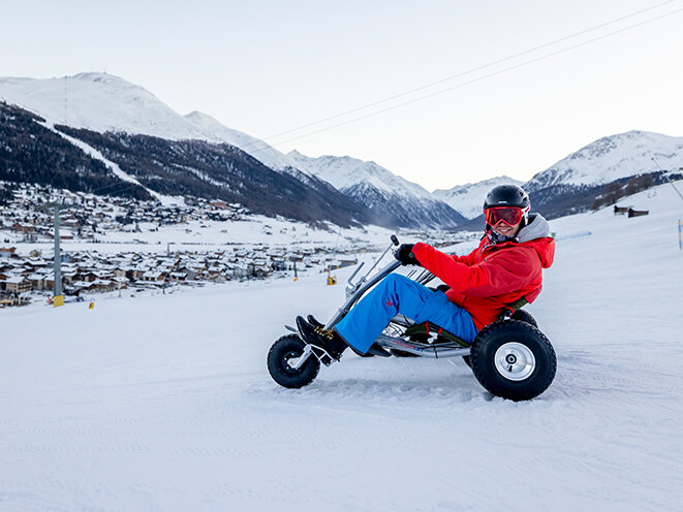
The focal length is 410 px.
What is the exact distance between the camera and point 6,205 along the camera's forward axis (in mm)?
79141

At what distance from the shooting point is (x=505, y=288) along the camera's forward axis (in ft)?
8.42

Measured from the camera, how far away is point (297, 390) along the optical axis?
122 inches

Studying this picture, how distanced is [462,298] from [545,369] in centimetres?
71

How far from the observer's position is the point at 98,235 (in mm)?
74084

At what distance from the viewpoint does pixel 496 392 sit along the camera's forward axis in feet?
8.04

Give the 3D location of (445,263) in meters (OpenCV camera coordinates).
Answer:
(0.64, 0.05, 2.56)

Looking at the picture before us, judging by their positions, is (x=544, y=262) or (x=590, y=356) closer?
(x=544, y=262)

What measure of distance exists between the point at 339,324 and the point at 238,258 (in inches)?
2376

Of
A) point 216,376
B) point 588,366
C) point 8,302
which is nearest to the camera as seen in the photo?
point 588,366

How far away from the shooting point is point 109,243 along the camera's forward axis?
224 feet

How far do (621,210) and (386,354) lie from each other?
36.3 m

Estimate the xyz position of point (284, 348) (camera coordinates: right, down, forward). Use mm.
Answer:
(-427, 693, 3147)

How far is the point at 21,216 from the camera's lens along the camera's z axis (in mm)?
74965

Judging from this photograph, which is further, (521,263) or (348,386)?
(348,386)

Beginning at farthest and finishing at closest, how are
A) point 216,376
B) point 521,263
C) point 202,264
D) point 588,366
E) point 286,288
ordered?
point 202,264
point 286,288
point 216,376
point 588,366
point 521,263

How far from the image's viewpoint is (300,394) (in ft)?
9.80

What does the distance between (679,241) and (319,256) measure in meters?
61.4

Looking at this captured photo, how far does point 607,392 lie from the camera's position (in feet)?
8.25

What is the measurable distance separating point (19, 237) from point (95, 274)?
33821mm

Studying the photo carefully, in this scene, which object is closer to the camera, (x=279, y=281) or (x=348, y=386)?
(x=348, y=386)

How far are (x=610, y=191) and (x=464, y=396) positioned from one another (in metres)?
74.1

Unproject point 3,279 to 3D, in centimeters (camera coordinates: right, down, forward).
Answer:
(-3031, 208, 3716)
